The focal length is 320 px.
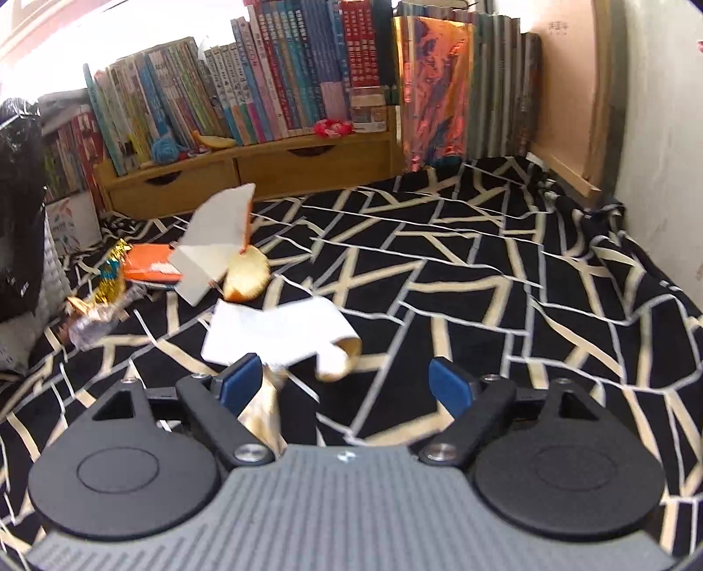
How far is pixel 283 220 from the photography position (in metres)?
0.395

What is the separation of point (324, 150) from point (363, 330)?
0.315 meters

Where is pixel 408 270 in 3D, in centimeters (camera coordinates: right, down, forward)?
(5.3, -0.7, 28.2)

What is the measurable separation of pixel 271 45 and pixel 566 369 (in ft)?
1.703

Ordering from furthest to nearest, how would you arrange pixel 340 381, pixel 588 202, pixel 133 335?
pixel 588 202, pixel 133 335, pixel 340 381

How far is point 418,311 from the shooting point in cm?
23.7

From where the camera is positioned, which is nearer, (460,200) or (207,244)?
(207,244)

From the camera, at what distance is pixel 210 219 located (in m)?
0.361

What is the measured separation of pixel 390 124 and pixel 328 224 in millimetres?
184

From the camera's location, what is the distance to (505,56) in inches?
13.44

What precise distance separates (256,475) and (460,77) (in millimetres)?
476

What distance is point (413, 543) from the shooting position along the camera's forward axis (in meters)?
0.034

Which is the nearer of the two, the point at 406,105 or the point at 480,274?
the point at 480,274

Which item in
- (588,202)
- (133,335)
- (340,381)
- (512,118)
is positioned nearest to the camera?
(340,381)

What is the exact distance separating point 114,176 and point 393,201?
47.7cm

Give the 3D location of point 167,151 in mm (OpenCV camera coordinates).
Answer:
(-277, -196, 424)

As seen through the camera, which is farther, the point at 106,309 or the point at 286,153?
the point at 286,153

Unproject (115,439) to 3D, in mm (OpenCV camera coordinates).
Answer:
(-49, 34, 50)

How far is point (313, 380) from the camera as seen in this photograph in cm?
19.3

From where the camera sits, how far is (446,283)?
0.260 metres

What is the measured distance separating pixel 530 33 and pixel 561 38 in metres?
0.068

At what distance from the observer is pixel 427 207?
1.300 ft

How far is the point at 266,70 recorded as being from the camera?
15.78 inches
